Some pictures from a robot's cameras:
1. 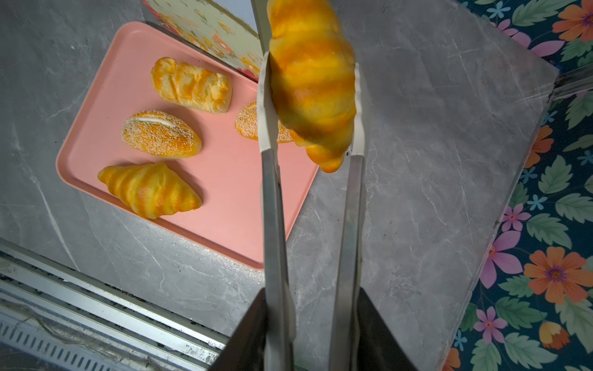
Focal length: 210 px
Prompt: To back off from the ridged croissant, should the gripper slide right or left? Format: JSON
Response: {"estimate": "right"}

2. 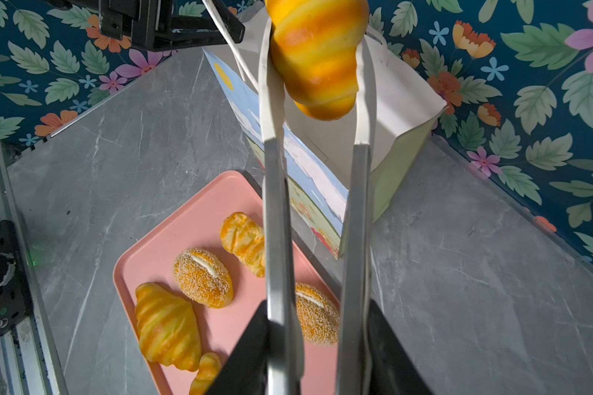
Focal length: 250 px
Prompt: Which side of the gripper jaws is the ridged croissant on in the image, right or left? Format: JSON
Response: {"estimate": "left"}

